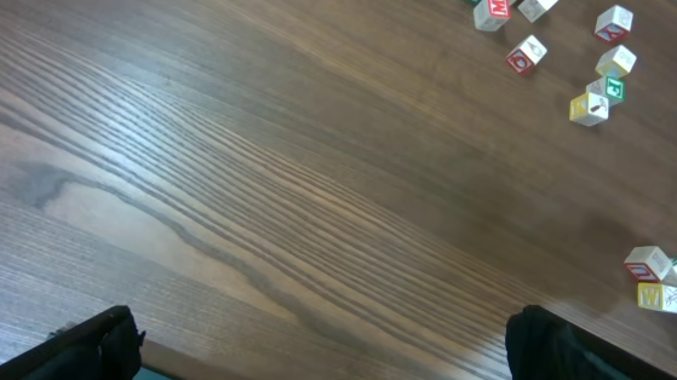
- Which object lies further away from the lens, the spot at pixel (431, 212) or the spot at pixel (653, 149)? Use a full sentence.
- Of the spot at pixel (431, 212) and the spot at pixel (653, 149), the one farther from the camera is the spot at pixel (653, 149).
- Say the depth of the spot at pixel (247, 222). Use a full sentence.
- The estimated depth of the spot at pixel (247, 222) from the camera is 39.9 centimeters.
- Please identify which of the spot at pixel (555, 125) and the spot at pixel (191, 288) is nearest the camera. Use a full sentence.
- Looking at the spot at pixel (555, 125) and the spot at pixel (191, 288), what sits nearer the lens is the spot at pixel (191, 288).
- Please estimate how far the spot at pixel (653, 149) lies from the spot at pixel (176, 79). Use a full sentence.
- The 3D distance between the spot at pixel (653, 149) and the spot at pixel (176, 79) comes to 61.5 centimeters.
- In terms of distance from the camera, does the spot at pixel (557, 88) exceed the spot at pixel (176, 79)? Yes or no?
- yes
